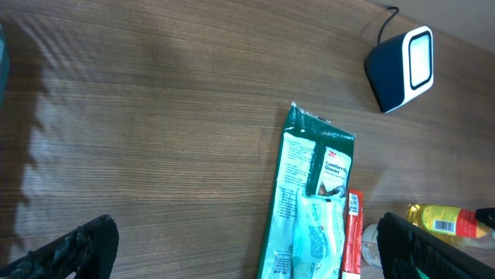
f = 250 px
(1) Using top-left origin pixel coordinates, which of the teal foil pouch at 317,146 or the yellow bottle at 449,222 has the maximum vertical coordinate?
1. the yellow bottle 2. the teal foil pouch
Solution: 1
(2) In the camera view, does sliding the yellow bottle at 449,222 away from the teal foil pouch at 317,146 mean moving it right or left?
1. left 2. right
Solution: 2
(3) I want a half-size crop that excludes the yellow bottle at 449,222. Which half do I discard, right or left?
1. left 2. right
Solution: 2
